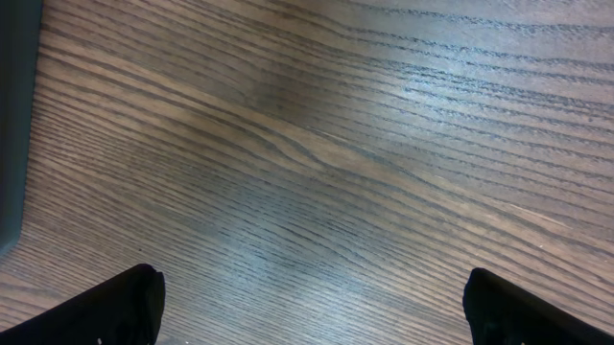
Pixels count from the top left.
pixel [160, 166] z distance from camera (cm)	17.4
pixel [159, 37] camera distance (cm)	15.4
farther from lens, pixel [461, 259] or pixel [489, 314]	pixel [461, 259]
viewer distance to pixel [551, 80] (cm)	14.0
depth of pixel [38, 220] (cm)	19.4
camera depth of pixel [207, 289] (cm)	19.4
